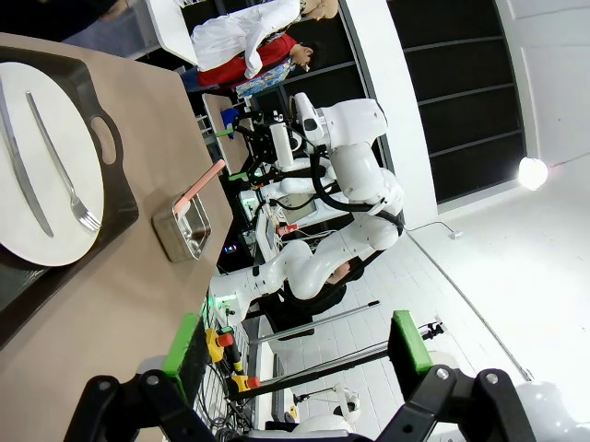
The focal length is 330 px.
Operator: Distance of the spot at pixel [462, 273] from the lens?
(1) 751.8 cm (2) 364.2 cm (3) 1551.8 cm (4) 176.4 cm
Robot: (2) 364.2 cm
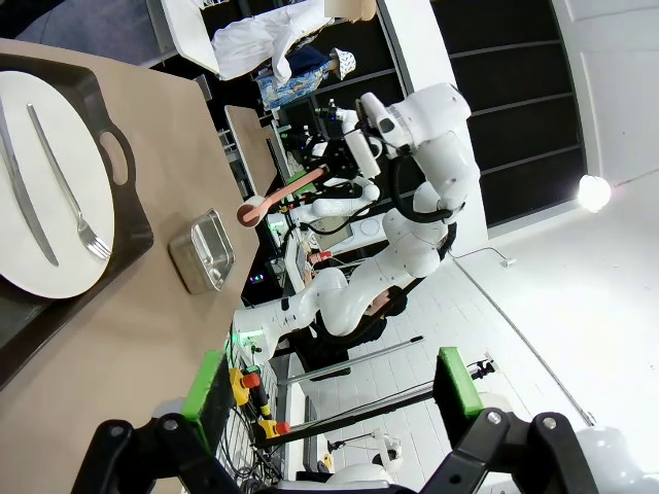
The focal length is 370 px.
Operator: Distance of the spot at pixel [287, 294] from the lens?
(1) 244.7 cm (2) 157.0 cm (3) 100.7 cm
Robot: (1) 244.7 cm
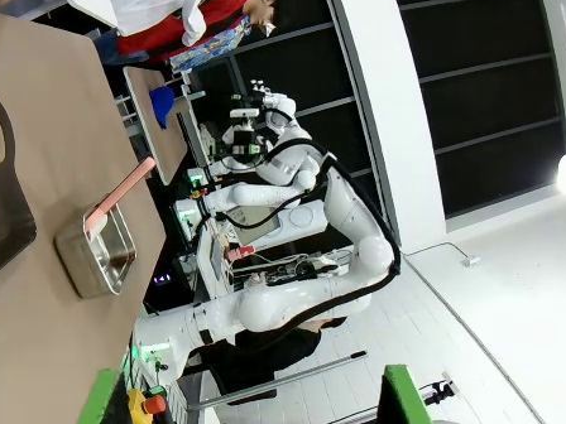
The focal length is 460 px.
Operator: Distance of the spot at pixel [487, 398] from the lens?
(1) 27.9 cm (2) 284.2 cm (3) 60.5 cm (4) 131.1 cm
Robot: (2) 284.2 cm
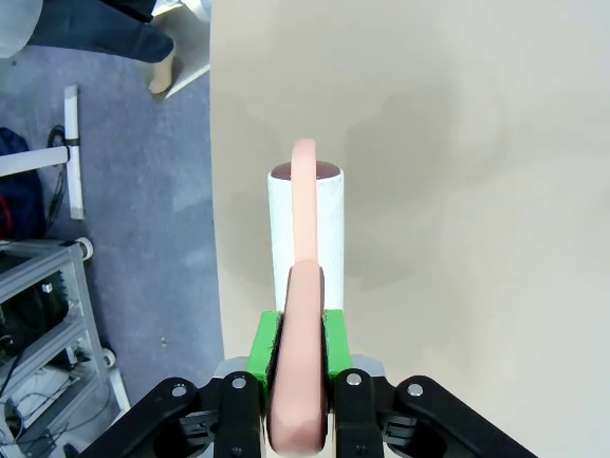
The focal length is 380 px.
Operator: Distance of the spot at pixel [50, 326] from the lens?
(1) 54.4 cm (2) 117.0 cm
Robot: (2) 117.0 cm
